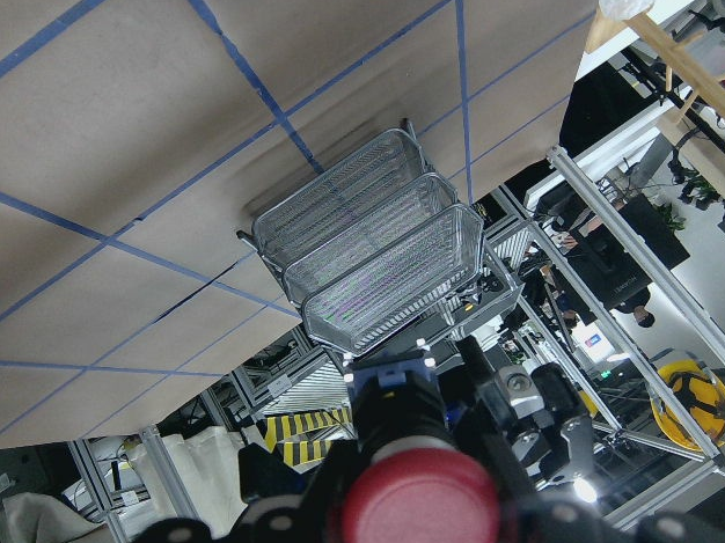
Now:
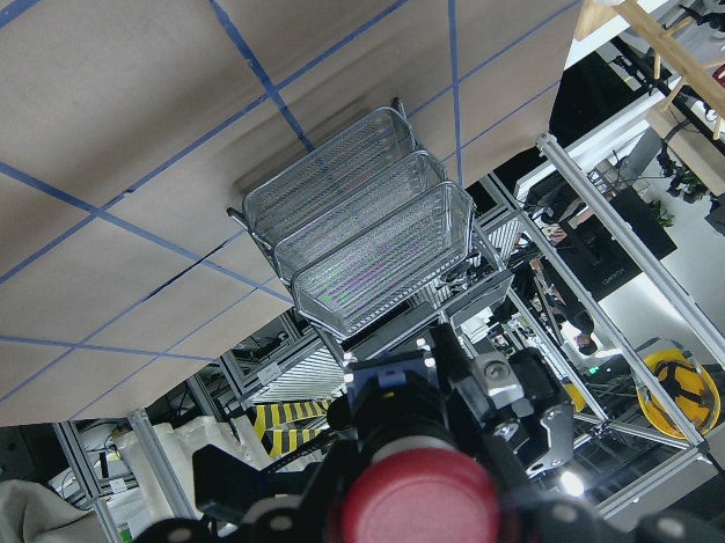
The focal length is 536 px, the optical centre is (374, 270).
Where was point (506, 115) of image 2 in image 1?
[516, 130]
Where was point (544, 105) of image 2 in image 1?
[554, 119]
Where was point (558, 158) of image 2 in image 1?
[568, 169]
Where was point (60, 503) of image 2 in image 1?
[73, 515]
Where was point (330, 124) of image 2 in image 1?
[339, 146]
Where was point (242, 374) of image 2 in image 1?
[252, 386]
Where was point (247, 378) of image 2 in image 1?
[257, 390]
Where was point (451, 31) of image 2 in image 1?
[460, 52]
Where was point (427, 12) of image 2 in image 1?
[436, 35]
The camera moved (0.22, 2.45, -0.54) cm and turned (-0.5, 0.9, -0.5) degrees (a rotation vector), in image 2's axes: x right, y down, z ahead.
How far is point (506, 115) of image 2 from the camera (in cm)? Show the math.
Match in image 1: (516, 130)
Lens distortion: small
Without the rotation = (516, 130) rotated by (0.5, -0.9, 0.5) degrees = (509, 127)
Shift in y = 127 − 115 = 12 px
Pixels from centre = 127 − 270 = -143 px
Depth = (focal length × move down − pixels from centre × move ahead) ÷ shift = (536 × 2.45 − (-143) × (-0.54)) ÷ 12 = (1313.2 − 77.22) ÷ 12 = 1235.98 ÷ 12 = 103.0 cm
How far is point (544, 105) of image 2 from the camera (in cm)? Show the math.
Match in image 1: (554, 119)
Lens distortion: small
Without the rotation = (554, 119) rotated by (0.5, -0.9, 0.5) degrees = (546, 116)
Shift in y = 116 − 105 = 11 px
Pixels from centre = 116 − 270 = -154 px
Depth = (focal length × move down − pixels from centre × move ahead) ÷ shift = (536 × 2.45 − (-154) × (-0.54)) ÷ 11 = (1313.2 − 83.16) ÷ 11 = 1230.04 ÷ 11 = 111.8 cm
